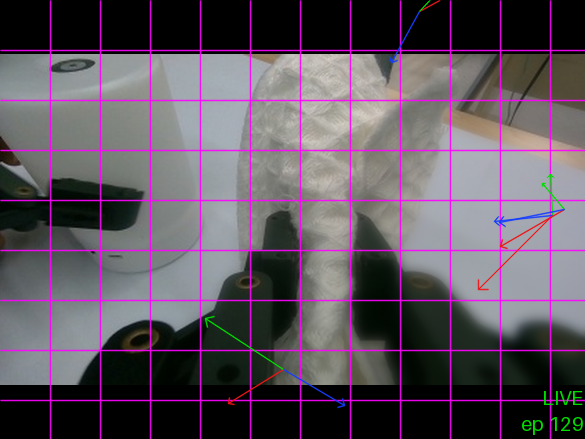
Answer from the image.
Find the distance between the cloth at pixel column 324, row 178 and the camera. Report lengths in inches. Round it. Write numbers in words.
Four inches.

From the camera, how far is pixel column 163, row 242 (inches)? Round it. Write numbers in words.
Eight inches.

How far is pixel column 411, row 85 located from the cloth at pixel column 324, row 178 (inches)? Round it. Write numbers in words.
Ninety-one inches.

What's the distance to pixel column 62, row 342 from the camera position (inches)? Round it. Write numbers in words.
Seven inches.

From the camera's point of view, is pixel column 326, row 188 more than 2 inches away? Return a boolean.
True

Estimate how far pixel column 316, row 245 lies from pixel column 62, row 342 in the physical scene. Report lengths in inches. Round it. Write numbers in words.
Seven inches.

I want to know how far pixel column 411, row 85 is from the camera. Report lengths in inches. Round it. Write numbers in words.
Eighty-one inches.

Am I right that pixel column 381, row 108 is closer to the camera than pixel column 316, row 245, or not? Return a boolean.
False

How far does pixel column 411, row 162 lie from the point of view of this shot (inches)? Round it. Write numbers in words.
Five inches.

